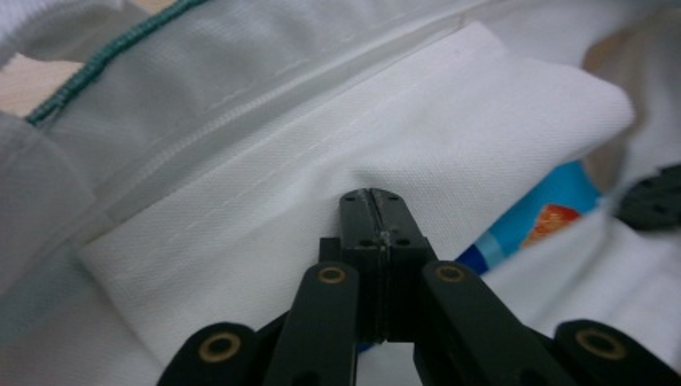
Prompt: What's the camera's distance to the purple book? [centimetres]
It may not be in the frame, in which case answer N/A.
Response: N/A

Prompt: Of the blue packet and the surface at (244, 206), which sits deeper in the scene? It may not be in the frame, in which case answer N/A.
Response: Looks like the blue packet.

